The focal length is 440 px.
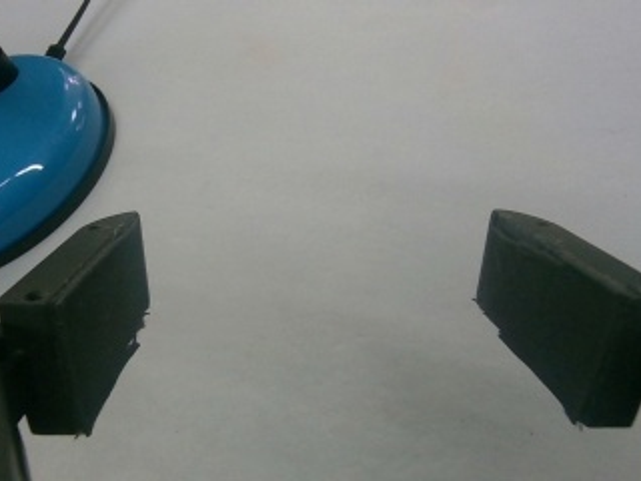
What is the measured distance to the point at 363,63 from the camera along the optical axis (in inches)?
8.84

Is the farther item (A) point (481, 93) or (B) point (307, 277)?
(A) point (481, 93)

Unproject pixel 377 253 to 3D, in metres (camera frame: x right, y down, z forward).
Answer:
(0.020, 0.005, 0.161)

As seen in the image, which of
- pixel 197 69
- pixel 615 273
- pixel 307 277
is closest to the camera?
pixel 615 273

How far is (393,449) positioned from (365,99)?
0.151 metres

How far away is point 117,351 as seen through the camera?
0.080 m

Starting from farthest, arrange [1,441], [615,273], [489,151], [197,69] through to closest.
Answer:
[197,69]
[489,151]
[615,273]
[1,441]

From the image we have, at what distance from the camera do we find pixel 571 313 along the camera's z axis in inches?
3.06

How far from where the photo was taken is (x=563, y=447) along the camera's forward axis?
122 millimetres

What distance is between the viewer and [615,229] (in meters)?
0.157

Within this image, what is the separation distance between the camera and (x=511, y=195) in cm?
16.9

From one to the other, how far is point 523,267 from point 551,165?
0.348 ft

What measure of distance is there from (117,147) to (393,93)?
138 millimetres

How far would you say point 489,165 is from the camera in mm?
178

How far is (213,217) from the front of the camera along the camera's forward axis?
0.582ft

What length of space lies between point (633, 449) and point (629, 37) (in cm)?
18.5

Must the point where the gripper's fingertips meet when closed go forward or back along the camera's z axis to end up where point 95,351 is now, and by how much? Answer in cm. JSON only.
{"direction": "back", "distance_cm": 4.1}

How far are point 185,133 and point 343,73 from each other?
85mm

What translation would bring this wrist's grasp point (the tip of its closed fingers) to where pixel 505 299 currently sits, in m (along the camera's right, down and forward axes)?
(0.039, 0.006, -0.020)

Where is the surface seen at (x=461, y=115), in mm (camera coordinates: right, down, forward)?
(61, -55, 196)

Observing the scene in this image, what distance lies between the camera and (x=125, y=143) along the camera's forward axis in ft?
0.690

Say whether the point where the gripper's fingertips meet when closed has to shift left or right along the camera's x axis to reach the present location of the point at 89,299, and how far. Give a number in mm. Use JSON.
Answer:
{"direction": "left", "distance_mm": 38}

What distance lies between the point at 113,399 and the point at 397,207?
12.2cm

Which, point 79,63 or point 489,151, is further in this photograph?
point 79,63

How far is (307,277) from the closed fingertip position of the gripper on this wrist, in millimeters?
45

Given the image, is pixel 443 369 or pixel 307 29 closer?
pixel 443 369

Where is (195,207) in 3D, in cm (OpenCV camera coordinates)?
(-5.4, -1.4, 18.2)
